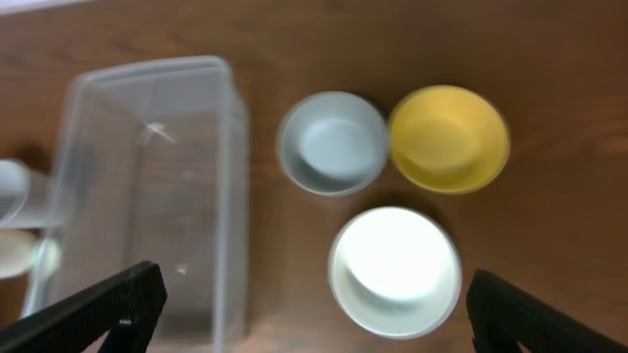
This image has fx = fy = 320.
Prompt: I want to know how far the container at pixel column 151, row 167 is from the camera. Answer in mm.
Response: It's 424 millimetres away.

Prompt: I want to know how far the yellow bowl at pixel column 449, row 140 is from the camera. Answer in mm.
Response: It's 369 millimetres away.

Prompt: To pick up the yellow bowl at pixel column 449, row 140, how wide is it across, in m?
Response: 0.120 metres

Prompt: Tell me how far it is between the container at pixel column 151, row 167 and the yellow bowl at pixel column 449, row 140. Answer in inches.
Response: Approximately 14.9 inches.

